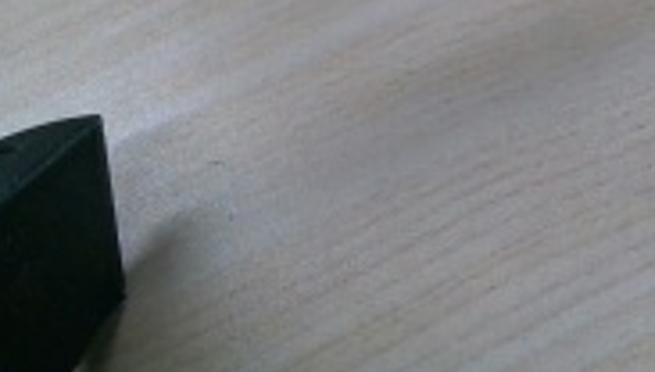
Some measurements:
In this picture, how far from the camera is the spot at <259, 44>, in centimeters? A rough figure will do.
About 16 centimeters
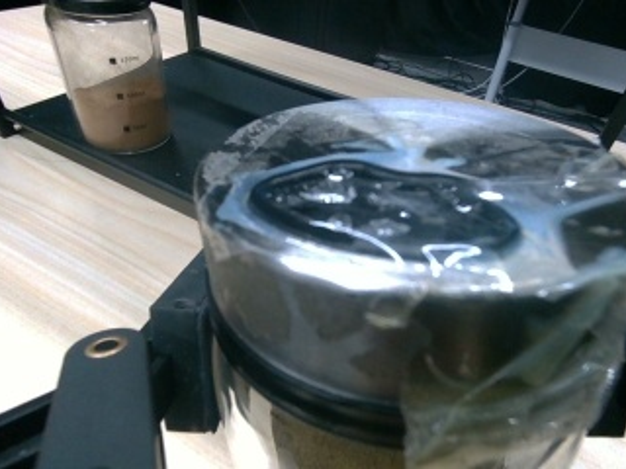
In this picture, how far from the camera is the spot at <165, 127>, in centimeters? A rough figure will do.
About 32 centimeters
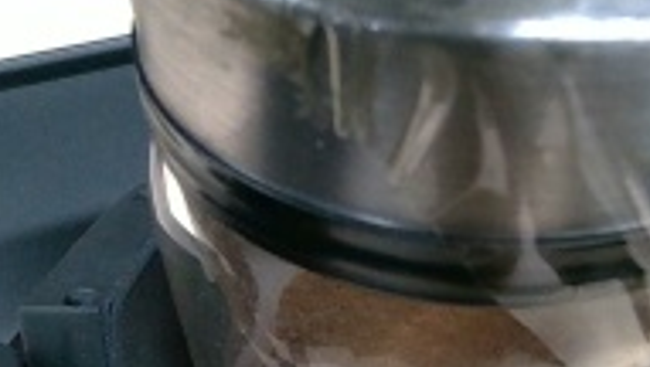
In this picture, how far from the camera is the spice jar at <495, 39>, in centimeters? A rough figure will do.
About 5 centimeters
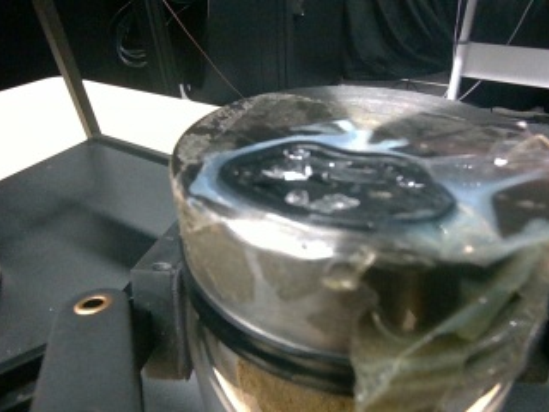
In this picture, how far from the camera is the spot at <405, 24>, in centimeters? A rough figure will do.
About 184 centimeters
